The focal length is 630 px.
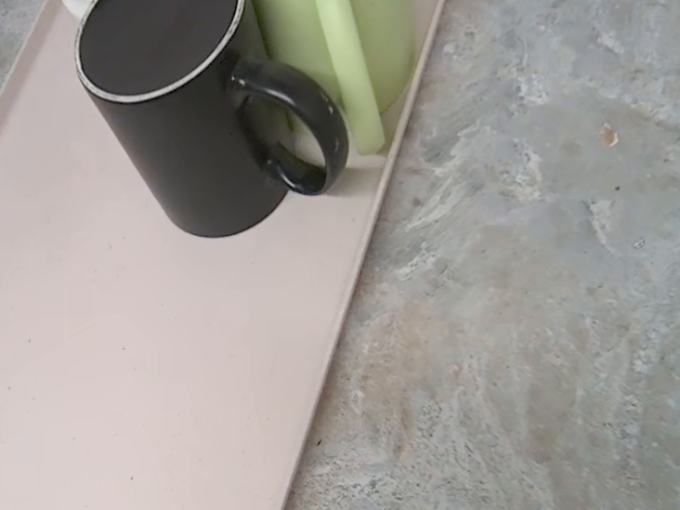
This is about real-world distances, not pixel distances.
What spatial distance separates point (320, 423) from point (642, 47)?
0.750ft

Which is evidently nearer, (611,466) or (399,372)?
(611,466)

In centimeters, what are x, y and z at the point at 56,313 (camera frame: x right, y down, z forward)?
(-16.2, 3.1, 33.3)

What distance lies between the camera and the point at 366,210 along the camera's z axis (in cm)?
33.3

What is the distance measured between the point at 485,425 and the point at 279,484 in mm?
92

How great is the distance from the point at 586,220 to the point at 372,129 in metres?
0.103

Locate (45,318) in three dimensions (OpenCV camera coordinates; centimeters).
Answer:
(-16.9, 3.3, 33.2)

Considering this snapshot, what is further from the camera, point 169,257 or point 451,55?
point 451,55

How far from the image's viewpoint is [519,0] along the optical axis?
384mm

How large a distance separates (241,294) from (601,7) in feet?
0.734

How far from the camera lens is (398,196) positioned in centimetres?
33.7

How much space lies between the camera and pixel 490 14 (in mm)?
383

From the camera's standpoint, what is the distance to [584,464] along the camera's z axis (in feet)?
0.865

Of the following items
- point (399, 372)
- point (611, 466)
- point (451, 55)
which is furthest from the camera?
point (451, 55)

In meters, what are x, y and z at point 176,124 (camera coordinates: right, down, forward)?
(-0.072, -0.050, 0.272)

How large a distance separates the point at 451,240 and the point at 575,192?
0.057 m

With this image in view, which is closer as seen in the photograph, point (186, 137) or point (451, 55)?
point (186, 137)

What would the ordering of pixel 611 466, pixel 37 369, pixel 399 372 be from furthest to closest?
pixel 37 369 > pixel 399 372 > pixel 611 466

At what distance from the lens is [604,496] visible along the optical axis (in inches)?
10.12

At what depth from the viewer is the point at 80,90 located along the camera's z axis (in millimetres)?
412

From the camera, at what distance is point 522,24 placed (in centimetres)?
37.5

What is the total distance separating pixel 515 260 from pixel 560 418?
2.80 inches

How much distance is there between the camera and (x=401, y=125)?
338mm
